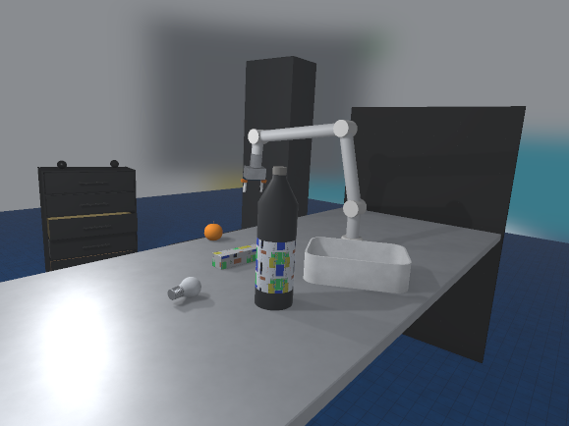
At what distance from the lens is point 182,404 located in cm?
53.2

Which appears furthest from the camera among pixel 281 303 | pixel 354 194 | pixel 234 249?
pixel 354 194

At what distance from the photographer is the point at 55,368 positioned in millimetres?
599

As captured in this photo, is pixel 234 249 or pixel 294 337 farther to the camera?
pixel 234 249

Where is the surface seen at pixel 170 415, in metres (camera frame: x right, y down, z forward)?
(-0.153, 0.273, 0.511)

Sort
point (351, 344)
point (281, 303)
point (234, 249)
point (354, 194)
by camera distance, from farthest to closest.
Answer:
point (354, 194) > point (234, 249) > point (281, 303) > point (351, 344)

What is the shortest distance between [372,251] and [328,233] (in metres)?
0.400

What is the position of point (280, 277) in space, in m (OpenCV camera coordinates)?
(-0.008, 0.139, 0.817)

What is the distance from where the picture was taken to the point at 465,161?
1.723 meters

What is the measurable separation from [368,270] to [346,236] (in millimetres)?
393

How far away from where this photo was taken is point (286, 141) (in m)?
2.672

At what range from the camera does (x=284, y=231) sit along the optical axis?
0.798 m

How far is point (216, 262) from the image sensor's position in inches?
42.23

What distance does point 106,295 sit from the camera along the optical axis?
86.4 centimetres

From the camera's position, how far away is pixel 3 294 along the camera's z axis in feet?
2.771

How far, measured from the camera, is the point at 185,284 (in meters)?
0.852

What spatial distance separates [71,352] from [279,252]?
1.356 ft

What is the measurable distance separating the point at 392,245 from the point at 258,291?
1.594 ft

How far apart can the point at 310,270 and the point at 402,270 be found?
0.767 feet

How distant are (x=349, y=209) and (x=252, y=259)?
1.296 ft

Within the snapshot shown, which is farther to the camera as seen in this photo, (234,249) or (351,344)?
(234,249)

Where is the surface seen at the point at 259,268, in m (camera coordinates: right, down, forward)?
(-0.053, 0.122, 0.827)
